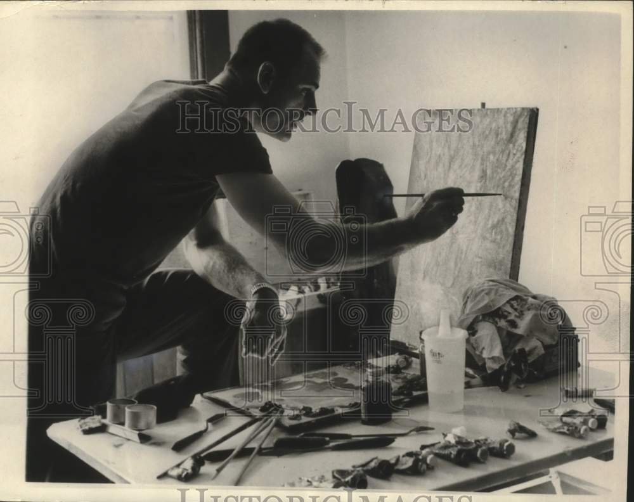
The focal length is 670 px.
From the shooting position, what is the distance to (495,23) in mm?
1807

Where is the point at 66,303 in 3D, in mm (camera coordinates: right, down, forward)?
(-695, 145, 1844)

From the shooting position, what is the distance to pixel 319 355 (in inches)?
73.2

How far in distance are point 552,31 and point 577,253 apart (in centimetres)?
61

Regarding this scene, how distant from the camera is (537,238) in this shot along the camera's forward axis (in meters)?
1.83

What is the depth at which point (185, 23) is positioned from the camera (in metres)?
1.83

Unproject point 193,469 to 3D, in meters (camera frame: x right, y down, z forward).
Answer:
(-0.30, 0.54, 1.63)

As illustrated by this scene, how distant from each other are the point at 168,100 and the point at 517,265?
3.45 feet

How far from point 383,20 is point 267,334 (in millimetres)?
921

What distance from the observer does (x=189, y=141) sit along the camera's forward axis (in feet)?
5.85

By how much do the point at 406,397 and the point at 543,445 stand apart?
0.37 meters

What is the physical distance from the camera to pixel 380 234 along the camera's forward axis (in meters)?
1.83

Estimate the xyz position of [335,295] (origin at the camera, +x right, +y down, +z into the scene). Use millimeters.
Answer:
(52, 124, 1852)

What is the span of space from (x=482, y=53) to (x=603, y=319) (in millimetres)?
805

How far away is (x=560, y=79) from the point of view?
1.81m

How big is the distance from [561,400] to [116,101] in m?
1.47

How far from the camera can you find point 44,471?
6.14ft

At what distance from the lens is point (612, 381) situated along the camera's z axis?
1843 millimetres
